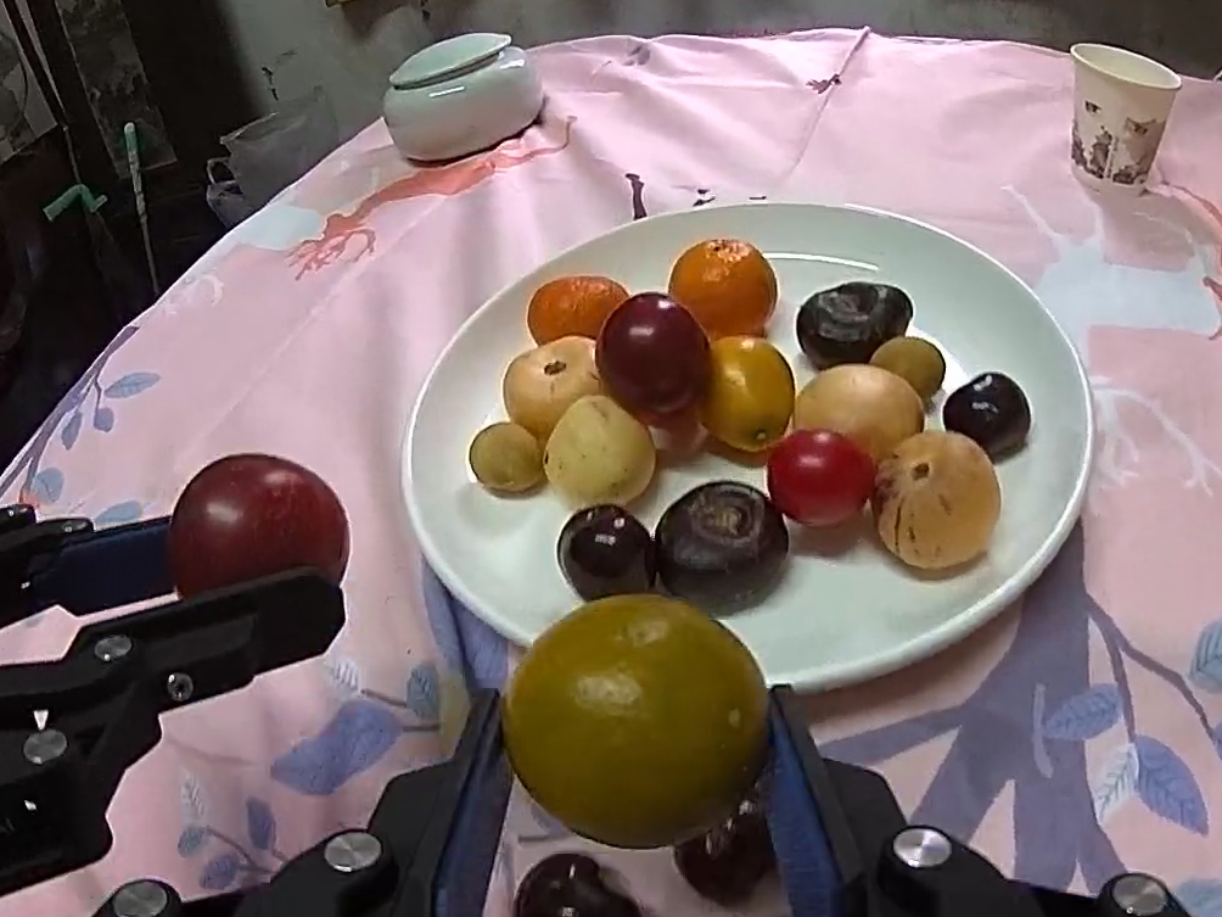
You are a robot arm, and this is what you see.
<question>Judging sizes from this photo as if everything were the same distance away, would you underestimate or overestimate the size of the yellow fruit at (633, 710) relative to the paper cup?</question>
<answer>overestimate</answer>
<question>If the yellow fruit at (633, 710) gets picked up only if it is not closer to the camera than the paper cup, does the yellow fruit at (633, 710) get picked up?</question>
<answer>no</answer>
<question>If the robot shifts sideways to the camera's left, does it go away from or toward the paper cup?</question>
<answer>away from</answer>
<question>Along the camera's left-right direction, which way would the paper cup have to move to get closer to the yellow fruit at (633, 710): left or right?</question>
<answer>left</answer>
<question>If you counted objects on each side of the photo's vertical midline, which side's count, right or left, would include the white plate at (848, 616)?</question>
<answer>right</answer>
